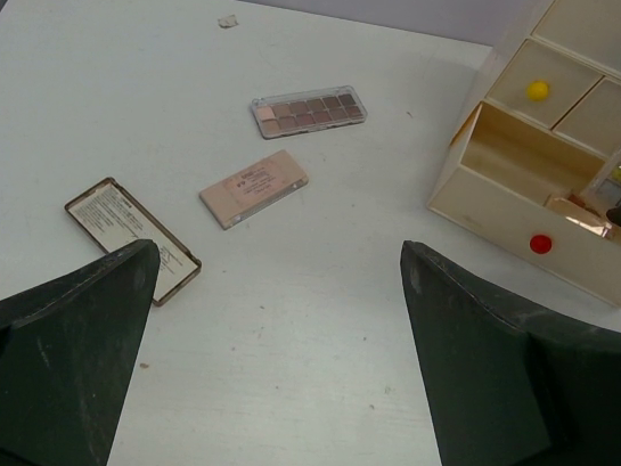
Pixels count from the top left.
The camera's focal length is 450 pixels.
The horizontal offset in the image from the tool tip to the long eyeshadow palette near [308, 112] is 20 mm right.
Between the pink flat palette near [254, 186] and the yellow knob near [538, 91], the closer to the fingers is the pink flat palette.
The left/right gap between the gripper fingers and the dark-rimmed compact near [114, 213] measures 158 mm left.
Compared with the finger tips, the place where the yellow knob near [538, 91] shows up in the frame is higher.
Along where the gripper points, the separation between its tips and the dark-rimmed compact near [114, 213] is 164 mm.
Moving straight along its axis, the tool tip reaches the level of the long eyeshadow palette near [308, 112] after 330 mm.
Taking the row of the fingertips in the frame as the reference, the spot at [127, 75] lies above it.
